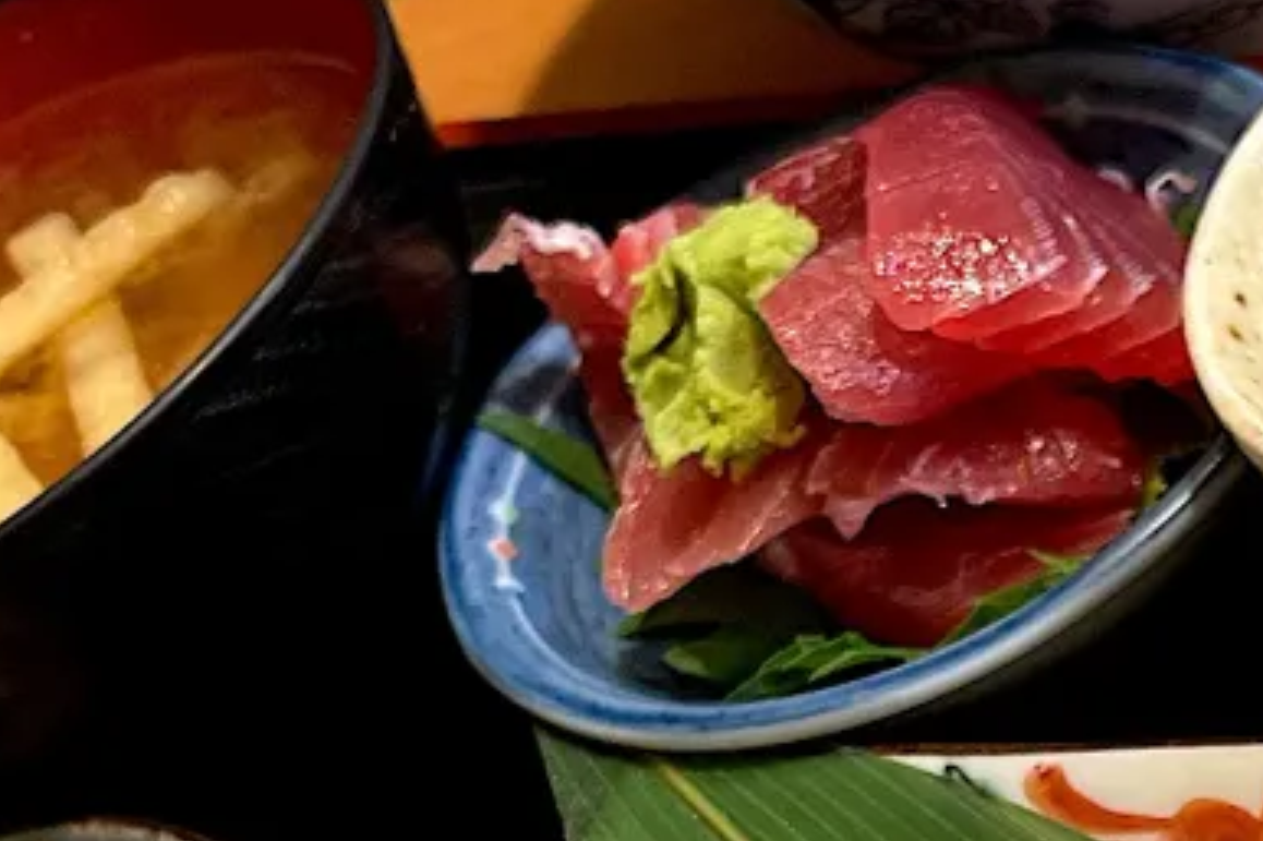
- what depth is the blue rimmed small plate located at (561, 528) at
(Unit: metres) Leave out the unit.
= 0.421
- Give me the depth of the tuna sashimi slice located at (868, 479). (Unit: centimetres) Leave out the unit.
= 39.5
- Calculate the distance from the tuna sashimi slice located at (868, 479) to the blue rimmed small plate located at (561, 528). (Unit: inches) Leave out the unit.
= 1.7
